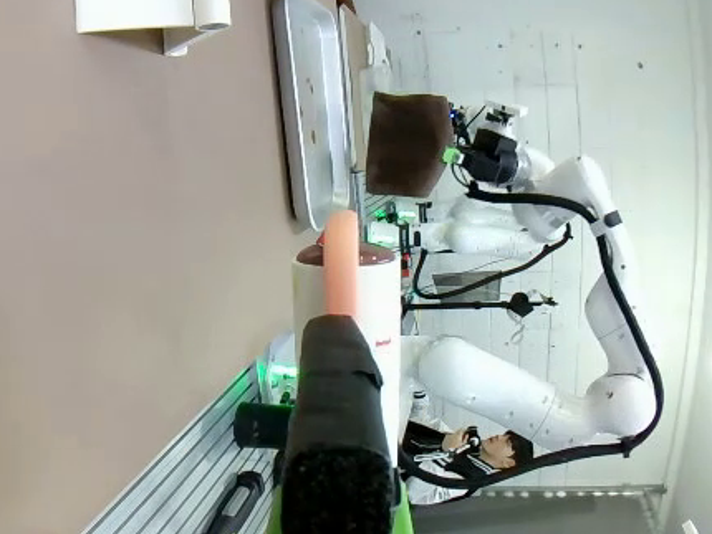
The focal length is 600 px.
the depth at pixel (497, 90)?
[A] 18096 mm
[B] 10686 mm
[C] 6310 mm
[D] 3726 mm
[D] 3726 mm
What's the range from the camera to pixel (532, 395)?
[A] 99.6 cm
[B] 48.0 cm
[A] 99.6 cm
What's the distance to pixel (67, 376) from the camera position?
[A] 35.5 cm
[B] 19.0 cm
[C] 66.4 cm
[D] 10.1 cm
[A] 35.5 cm
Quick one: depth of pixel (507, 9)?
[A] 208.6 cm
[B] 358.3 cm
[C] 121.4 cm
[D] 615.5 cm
[B] 358.3 cm
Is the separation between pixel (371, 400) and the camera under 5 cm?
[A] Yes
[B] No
[B] No
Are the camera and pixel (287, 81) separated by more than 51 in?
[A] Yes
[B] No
[B] No
